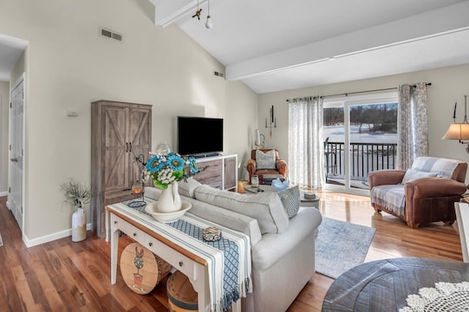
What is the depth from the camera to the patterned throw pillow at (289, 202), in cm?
199.5
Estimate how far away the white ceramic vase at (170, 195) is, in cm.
181.0
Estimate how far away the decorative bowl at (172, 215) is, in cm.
175.7
